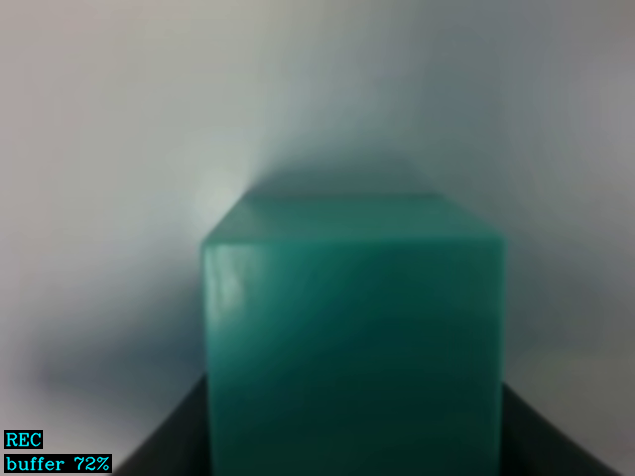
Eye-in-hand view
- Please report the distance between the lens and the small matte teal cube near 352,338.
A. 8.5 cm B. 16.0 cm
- A. 8.5 cm
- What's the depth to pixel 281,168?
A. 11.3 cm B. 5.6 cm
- A. 11.3 cm
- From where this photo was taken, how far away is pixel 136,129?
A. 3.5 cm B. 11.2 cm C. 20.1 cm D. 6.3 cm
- B. 11.2 cm
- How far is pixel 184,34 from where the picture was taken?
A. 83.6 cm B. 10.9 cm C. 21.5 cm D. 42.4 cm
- B. 10.9 cm
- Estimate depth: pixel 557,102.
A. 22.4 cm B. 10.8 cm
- B. 10.8 cm
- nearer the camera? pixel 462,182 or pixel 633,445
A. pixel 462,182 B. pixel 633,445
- B. pixel 633,445
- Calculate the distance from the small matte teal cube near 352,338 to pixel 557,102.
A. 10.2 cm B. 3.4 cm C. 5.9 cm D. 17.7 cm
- C. 5.9 cm
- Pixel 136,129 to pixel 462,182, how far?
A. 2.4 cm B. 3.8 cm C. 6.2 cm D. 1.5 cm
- C. 6.2 cm
